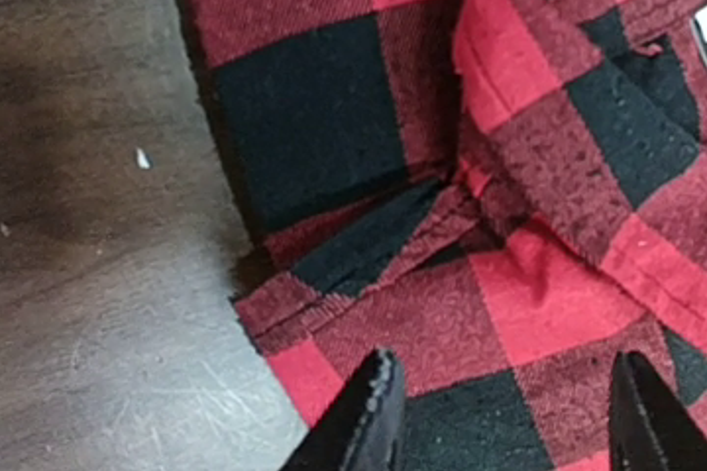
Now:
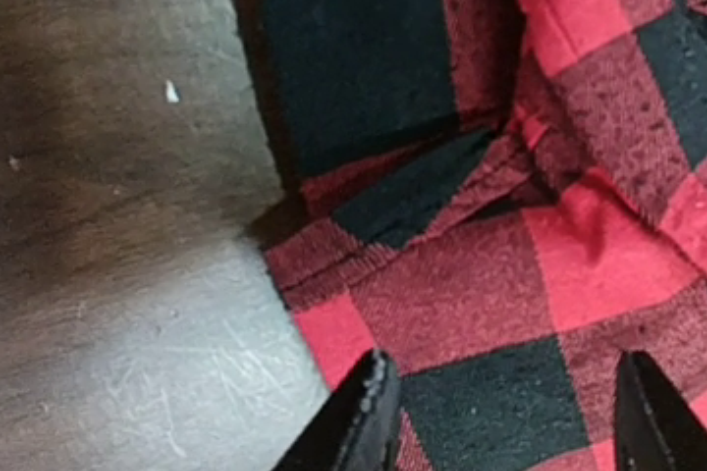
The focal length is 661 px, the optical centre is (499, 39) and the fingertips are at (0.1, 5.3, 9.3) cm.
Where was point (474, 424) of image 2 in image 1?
[440, 452]
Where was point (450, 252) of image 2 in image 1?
[402, 298]
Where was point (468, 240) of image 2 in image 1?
[418, 287]
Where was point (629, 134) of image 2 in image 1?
[567, 182]
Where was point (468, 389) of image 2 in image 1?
[432, 421]
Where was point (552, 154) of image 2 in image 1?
[497, 201]
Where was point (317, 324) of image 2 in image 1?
[287, 366]
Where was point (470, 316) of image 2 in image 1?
[427, 355]
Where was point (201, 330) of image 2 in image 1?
[184, 373]
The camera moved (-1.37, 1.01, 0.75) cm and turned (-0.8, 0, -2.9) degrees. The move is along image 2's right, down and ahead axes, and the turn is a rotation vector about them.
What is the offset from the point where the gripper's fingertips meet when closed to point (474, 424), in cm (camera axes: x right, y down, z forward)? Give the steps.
Same point in image 1: (440, 452)
Lens distortion: too large to triangulate
Depth by eye ≈ 13.4 cm
Right of the camera ≈ -0.6 cm
Down from the camera ≈ 8.8 cm
Offset = (right, down, depth) − fingertips = (-0.6, 8.8, 13.4) − (0.1, 5.3, 9.3) = (-0.7, 3.5, 4.1) cm
Is that point where the fingertips would close? no
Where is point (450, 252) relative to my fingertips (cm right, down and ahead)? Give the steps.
Same point in image 1: (402, 298)
Lens distortion: too large to triangulate
Depth by eye ≈ 12.6 cm
Right of the camera ≈ -1.0 cm
Down from the camera ≈ 4.2 cm
Offset = (right, down, depth) − fingertips = (-1.0, 4.2, 12.6) − (0.1, 5.3, 9.3) = (-1.1, -1.1, 3.3) cm
Is that point where the fingertips would close? no
